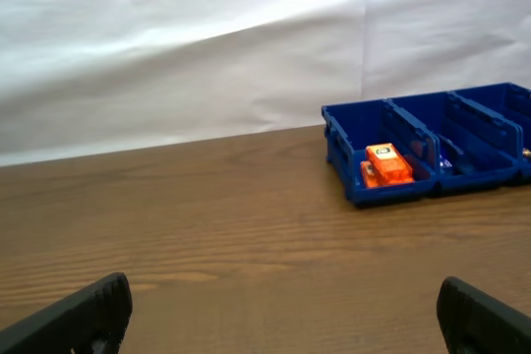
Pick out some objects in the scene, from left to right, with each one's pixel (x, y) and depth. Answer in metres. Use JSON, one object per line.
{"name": "orange box", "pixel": [368, 173], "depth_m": 0.414}
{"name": "orange box", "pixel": [390, 166], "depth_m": 0.385}

